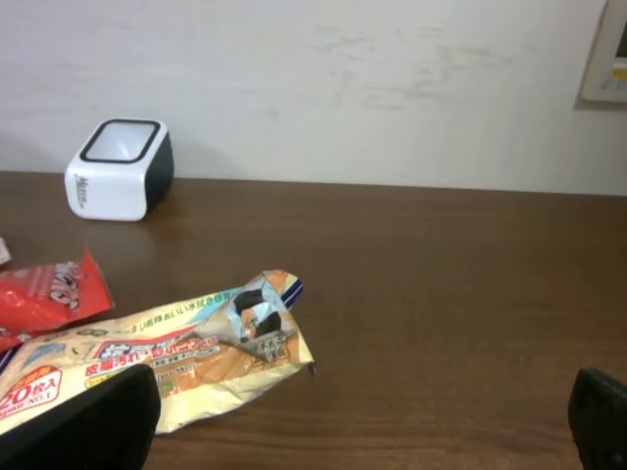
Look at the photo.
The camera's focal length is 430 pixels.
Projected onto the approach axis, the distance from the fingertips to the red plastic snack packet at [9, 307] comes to 16.8 cm.
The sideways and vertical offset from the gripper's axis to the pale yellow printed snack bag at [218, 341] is 9.1 cm left and 10.0 cm down.
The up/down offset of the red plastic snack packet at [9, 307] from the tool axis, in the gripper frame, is 9.5 cm down.
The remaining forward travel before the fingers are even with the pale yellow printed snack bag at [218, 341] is 14.1 cm.
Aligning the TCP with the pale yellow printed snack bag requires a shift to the left.
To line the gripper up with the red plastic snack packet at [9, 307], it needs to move 24.4 cm left.
